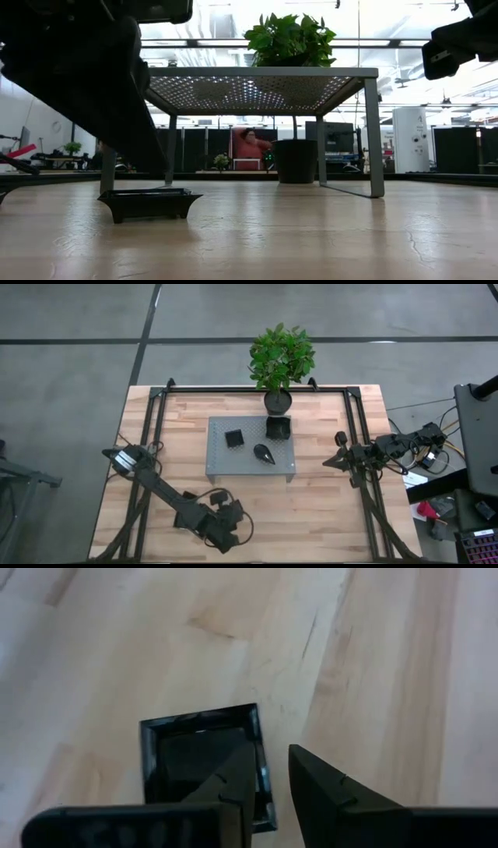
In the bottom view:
| forward distance from the fingertips along the approach axis to the small square plate near <204, 766> | 23 millimeters. |
| Tool tip up/down in camera frame to the small square plate near <204, 766> | Down. |
| the small square plate near <204, 766> left or right of hand | Left. |
